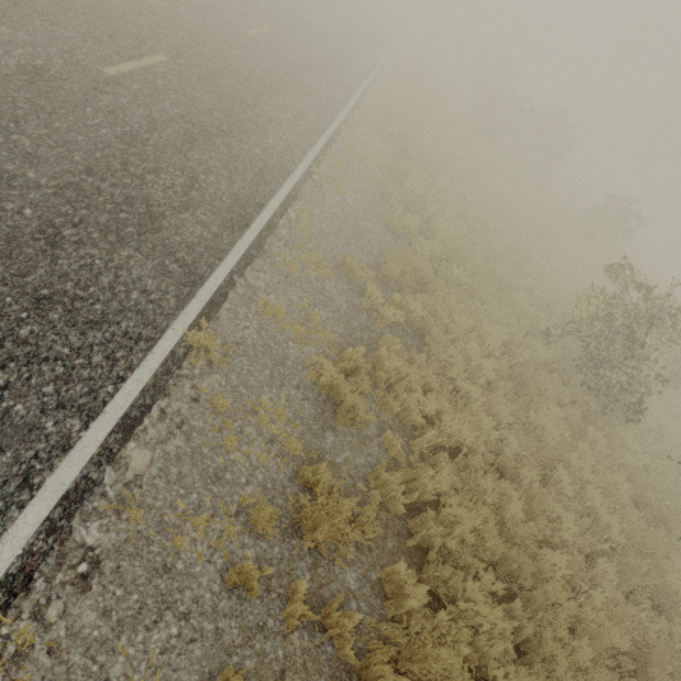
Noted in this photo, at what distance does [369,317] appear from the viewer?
876cm

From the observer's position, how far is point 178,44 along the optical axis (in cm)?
1048

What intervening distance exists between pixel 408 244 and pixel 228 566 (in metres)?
8.84

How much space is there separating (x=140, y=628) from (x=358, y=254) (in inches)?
295

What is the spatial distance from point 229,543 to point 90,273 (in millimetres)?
3317

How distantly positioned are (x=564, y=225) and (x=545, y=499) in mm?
19465

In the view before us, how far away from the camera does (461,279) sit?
1227 cm

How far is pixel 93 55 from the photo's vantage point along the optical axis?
8.16m

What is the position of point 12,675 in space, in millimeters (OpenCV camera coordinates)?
(-2217, 2247, 3447)

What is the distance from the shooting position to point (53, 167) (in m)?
6.04

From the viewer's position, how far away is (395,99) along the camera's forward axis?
19.3 m

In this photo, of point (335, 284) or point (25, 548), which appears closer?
point (25, 548)

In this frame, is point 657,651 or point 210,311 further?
point 657,651

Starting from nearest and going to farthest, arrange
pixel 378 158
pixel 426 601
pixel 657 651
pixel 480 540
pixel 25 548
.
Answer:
pixel 25 548 < pixel 426 601 < pixel 480 540 < pixel 657 651 < pixel 378 158

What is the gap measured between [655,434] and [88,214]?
14368 mm

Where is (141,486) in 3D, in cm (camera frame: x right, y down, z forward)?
(-187, 135, 467)

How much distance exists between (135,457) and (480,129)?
27126mm

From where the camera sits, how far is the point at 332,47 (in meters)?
19.0

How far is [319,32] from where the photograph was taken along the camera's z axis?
19.2 metres

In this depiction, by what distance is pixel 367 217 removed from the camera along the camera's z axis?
37.4 ft

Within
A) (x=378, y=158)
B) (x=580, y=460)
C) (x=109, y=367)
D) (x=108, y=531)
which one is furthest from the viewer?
(x=378, y=158)

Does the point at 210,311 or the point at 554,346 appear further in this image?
the point at 554,346
